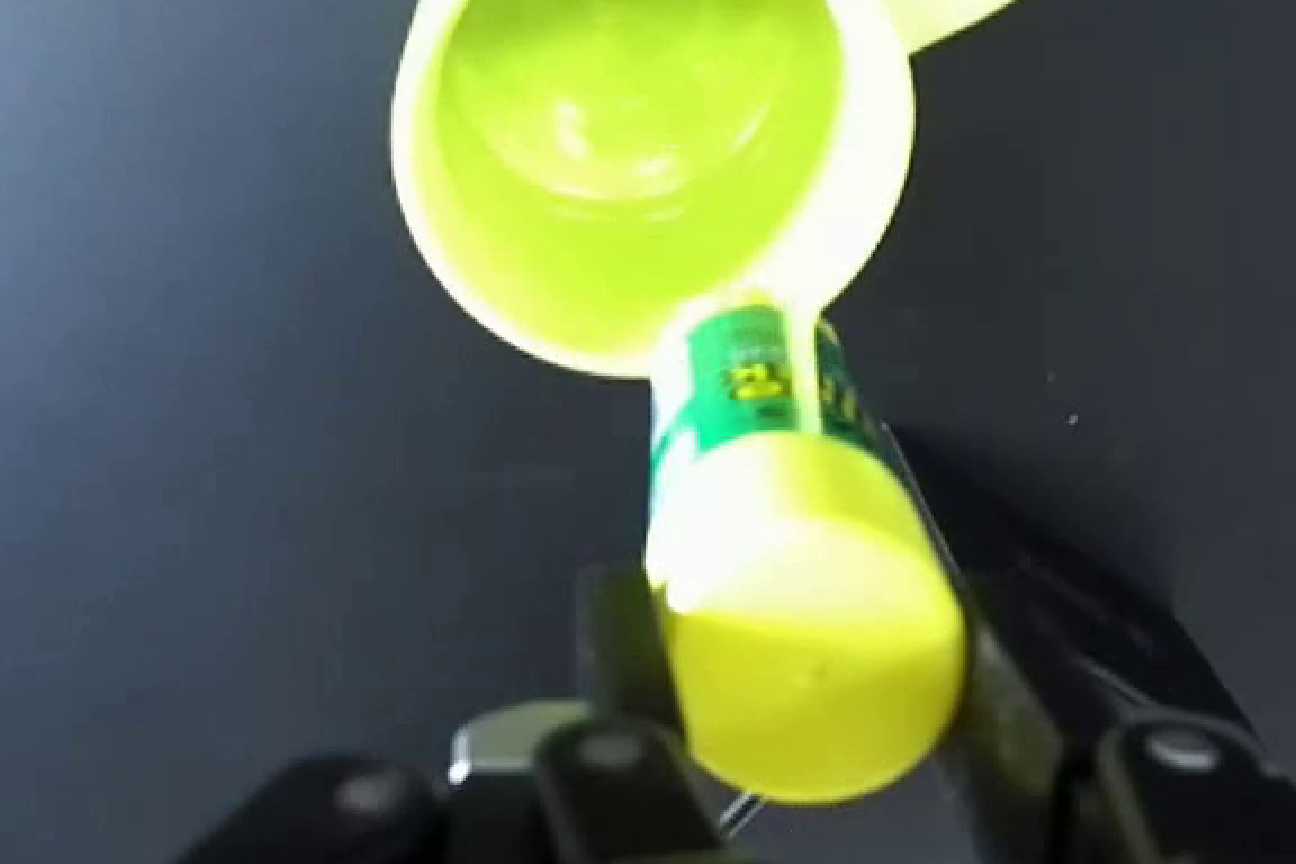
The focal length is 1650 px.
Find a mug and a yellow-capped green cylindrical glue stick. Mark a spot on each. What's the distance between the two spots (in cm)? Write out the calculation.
Mug: pixel (669, 32), depth ≈ 34.0 cm
Yellow-capped green cylindrical glue stick: pixel (808, 606), depth ≈ 15.6 cm
Difference in the image plane ≈ 10.7 cm
Depth difference = 34.0 - 15.6 = 18.4 cm
Straight-line distance = √(difference in the image plane² + depth difference²) = √(10.7² + 18.4²) = 21.3 cm
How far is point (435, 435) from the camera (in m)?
0.405
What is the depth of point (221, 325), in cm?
39.2
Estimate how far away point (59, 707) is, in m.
0.443
